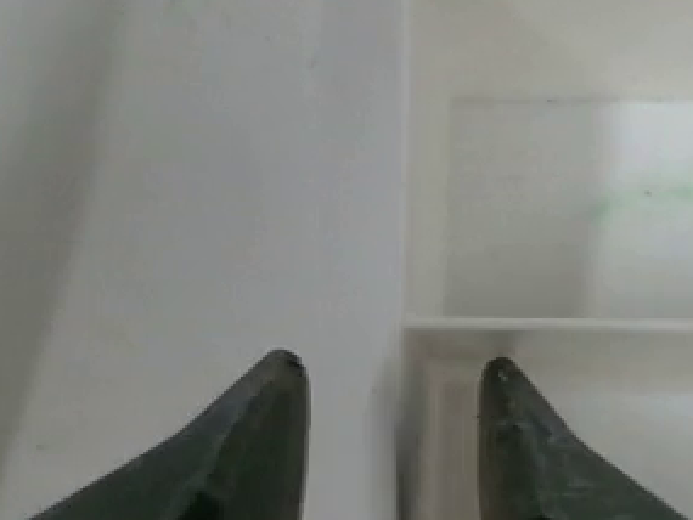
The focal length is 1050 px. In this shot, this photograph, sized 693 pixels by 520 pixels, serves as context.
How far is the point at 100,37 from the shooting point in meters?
0.199

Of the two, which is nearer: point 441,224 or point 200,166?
point 441,224

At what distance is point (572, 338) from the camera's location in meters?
0.130

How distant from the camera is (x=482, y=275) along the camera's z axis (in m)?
0.174

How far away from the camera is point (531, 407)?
0.118 m

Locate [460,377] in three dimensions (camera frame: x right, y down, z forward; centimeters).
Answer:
(1.6, 1.6, 14.7)

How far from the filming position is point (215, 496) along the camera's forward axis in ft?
0.319

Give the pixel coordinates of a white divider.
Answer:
[414,217]

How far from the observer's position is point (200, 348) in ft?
0.592

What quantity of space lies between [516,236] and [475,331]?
0.048 m

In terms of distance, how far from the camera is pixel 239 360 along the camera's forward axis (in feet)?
0.587

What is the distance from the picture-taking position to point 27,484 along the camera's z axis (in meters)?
0.180

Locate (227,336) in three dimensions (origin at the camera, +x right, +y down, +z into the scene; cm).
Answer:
(-2.0, 1.3, 18.0)

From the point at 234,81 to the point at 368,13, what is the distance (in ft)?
0.089

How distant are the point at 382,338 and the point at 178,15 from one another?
2.87 inches

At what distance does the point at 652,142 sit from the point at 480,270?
0.120 feet
